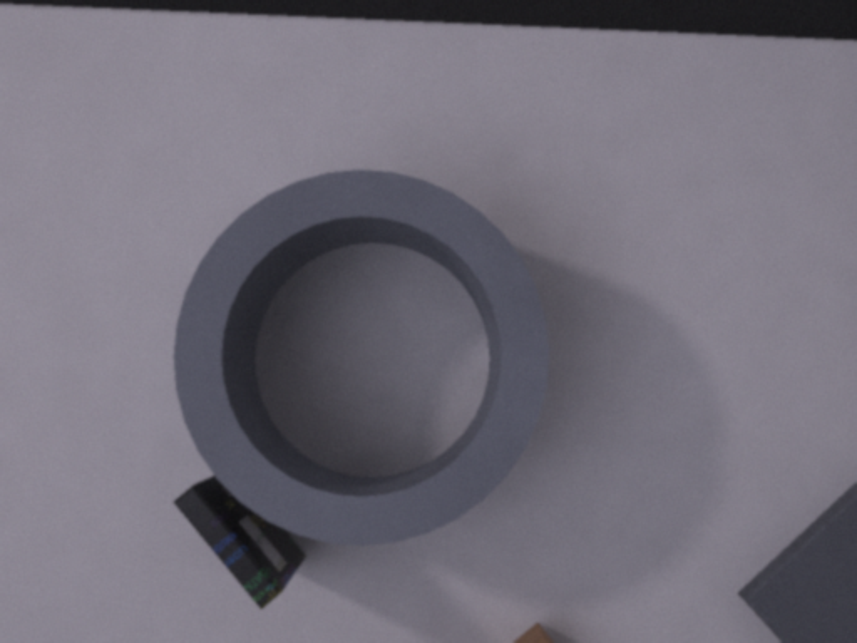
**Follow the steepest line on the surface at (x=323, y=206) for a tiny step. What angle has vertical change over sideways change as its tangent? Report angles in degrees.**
About 0°

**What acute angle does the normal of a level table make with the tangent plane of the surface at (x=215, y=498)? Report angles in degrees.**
About 1°

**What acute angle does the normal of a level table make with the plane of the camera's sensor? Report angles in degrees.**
About 86°

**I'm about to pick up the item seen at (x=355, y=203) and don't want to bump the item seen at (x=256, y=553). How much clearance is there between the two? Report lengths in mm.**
About 5 millimetres

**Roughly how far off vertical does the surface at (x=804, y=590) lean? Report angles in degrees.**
About 90°

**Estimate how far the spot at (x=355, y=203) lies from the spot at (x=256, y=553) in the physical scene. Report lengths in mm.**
About 99 millimetres

